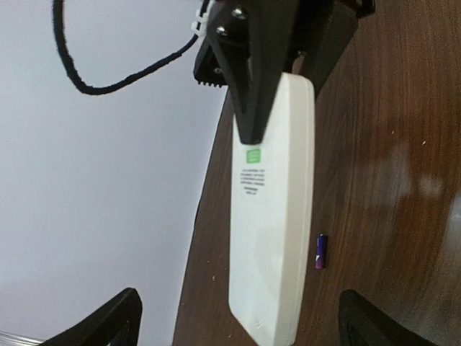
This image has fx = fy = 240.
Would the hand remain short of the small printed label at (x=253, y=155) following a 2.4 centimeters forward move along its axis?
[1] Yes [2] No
[1]
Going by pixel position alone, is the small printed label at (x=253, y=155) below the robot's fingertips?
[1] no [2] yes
[1]
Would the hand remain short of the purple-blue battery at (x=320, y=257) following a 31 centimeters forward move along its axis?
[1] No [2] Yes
[1]
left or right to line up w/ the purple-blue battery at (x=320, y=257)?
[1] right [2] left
[1]
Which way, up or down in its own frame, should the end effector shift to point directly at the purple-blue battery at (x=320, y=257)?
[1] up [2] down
[2]
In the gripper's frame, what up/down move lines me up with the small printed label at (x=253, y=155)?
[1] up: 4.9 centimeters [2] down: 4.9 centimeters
[1]
